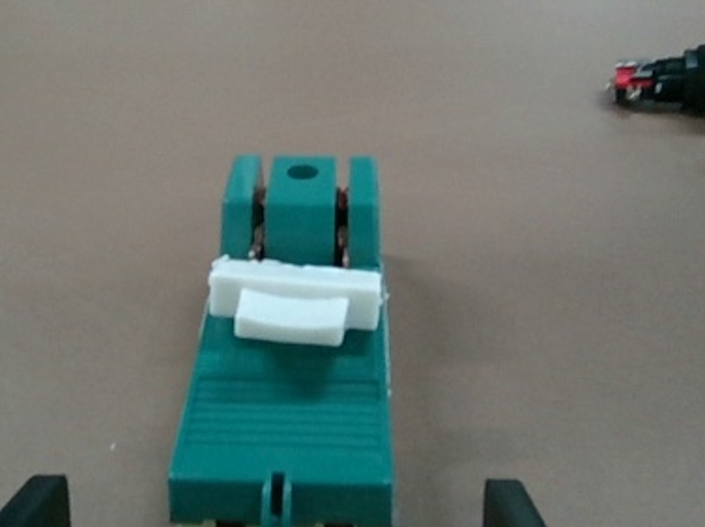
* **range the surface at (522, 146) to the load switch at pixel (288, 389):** 21.0 cm.
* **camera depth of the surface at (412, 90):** 38.1 cm.
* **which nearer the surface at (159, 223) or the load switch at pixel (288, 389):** The load switch at pixel (288, 389).
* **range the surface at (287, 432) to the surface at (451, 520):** 4.7 cm.
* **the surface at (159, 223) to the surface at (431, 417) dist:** 13.2 cm.
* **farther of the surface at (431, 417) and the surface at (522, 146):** The surface at (522, 146).
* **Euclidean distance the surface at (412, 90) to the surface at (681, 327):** 20.3 cm.
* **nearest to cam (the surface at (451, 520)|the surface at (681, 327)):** The surface at (451, 520).
